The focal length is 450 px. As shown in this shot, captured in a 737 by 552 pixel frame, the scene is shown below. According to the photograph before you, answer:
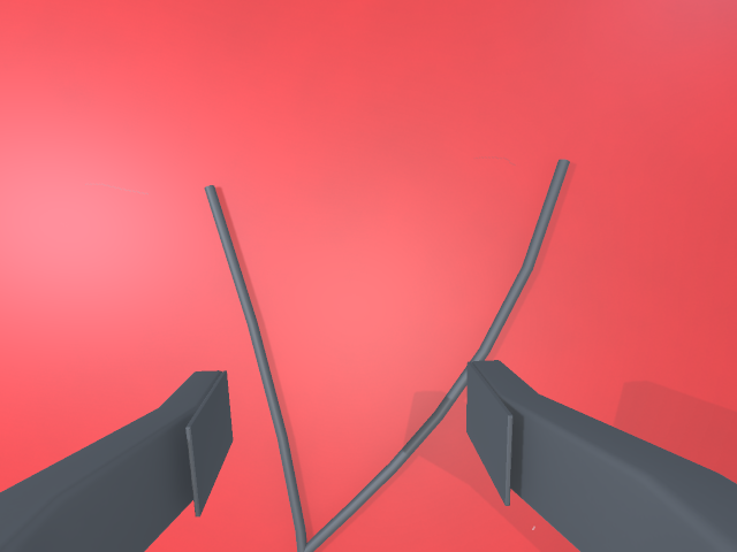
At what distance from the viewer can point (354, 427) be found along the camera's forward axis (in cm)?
20.5

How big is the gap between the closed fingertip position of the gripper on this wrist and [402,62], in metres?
0.156

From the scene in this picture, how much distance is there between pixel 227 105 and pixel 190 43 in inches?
1.41

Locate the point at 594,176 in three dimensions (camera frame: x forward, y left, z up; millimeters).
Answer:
(206, -100, 44)

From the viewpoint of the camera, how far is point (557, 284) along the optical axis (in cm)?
20.6

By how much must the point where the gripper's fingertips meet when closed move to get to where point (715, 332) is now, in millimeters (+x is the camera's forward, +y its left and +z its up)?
(64, -156, 15)

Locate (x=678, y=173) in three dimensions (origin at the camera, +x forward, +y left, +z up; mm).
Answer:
(206, -136, 45)

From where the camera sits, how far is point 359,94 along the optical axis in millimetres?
209

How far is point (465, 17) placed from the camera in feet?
0.686

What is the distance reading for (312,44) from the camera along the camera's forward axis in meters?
0.210

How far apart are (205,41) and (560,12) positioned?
16.5cm

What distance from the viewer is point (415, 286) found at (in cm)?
20.7

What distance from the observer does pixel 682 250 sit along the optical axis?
8.07 inches

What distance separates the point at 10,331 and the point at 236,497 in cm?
13.7

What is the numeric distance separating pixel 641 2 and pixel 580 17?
2.7 cm

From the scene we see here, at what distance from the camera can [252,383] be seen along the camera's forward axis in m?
0.207

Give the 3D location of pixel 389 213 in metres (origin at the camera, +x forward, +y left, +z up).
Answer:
(0.208, -0.009, 0.029)

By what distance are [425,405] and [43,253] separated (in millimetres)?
197

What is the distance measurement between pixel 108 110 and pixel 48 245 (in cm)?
7.2

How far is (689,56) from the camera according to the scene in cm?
20.7
